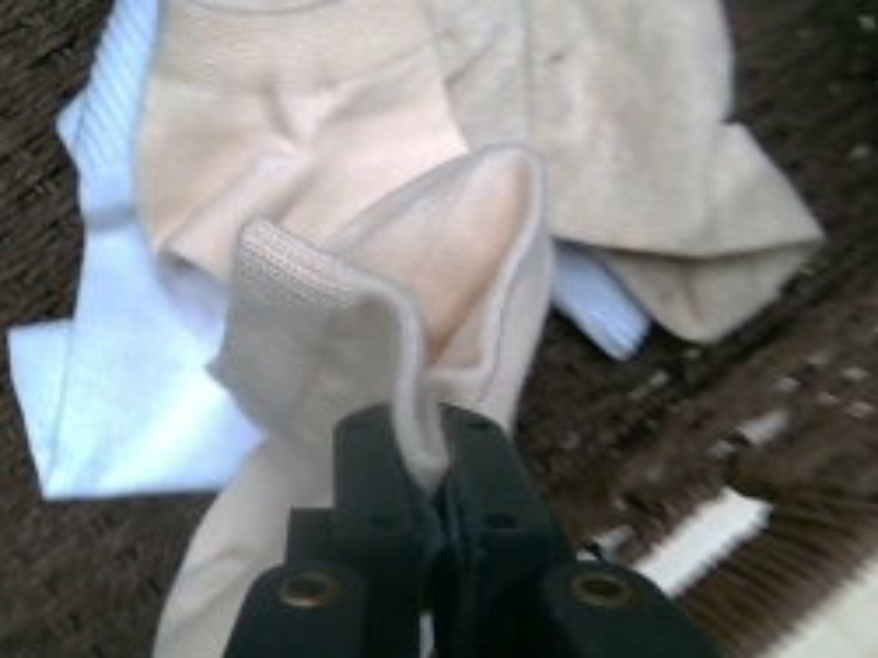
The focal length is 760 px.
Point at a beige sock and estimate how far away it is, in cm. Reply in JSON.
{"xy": [295, 120], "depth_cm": 19.3}
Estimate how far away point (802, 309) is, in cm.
23.1
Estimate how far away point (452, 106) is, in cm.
20.5
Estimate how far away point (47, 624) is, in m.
0.221
